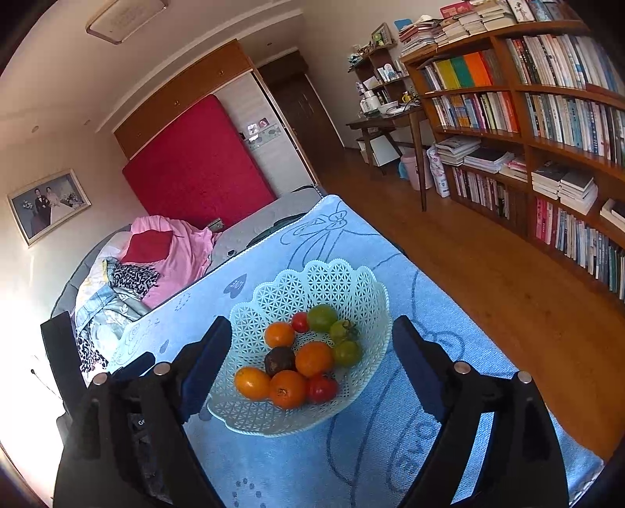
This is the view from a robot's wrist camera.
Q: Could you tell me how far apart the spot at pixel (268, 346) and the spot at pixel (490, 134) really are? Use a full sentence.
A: The estimated distance from the spot at pixel (490, 134) to the spot at pixel (268, 346) is 1383 mm.
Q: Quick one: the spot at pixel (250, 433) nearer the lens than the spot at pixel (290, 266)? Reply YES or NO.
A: YES.
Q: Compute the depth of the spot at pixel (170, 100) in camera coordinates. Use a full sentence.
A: The distance from the camera to the spot at pixel (170, 100) is 2537 mm.
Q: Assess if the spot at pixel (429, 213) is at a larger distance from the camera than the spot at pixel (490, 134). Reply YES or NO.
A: YES.
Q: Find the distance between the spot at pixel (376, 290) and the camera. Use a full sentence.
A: By my estimate, the spot at pixel (376, 290) is 226 mm from the camera.
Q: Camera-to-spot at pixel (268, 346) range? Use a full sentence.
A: In this image, the depth of the spot at pixel (268, 346) is roughly 293 mm.
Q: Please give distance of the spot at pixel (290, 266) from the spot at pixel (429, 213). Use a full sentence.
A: Measured in 3D, the distance from the spot at pixel (290, 266) to the spot at pixel (429, 213) is 1538 mm.
